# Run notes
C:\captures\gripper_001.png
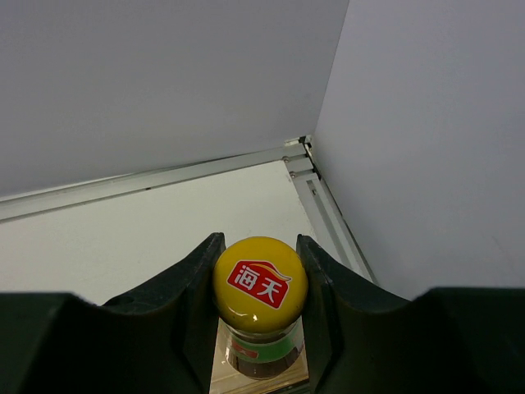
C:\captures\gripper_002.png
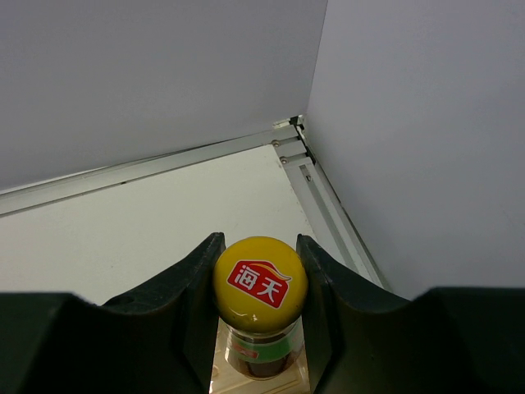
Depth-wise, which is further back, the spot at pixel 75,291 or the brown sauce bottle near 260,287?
the spot at pixel 75,291
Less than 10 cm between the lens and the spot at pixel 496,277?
no
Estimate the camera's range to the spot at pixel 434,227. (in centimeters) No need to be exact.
roughly 28 cm
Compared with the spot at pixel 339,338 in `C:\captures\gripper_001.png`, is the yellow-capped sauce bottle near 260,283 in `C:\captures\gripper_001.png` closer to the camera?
no
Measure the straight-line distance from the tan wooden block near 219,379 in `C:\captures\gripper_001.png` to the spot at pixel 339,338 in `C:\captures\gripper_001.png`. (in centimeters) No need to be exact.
roughly 27 cm
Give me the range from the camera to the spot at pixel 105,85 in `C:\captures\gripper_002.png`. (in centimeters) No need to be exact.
roughly 32 cm
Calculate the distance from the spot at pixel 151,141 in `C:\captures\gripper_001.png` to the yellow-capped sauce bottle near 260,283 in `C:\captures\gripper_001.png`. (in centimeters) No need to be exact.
roughly 36 cm
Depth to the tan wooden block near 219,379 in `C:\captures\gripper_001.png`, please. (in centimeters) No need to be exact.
roughly 29 cm
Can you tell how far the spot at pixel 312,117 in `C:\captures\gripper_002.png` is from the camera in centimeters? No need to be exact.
roughly 44 cm
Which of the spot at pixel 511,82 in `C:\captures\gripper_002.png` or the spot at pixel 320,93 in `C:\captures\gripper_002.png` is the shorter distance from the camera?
the spot at pixel 511,82 in `C:\captures\gripper_002.png`
